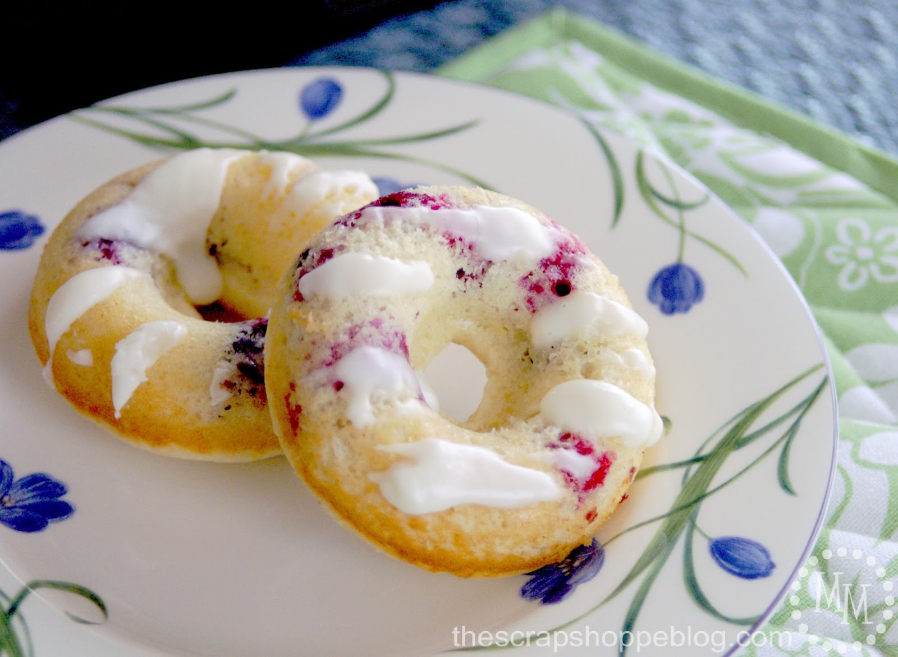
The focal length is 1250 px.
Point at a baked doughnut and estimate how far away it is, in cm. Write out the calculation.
Pixel: (526, 402)
Edge pixels: (311, 240), (604, 518)
Size in the image = √((604 − 311)² + (518 − 240)²) = 404 px
True size ≈ 7.8 cm
Distance = focal length × true size / size in the image = 1250 × 7.8 / 404 = 24.1 cm
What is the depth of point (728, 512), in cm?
25.2
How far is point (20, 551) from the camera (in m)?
0.247
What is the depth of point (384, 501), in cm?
23.1
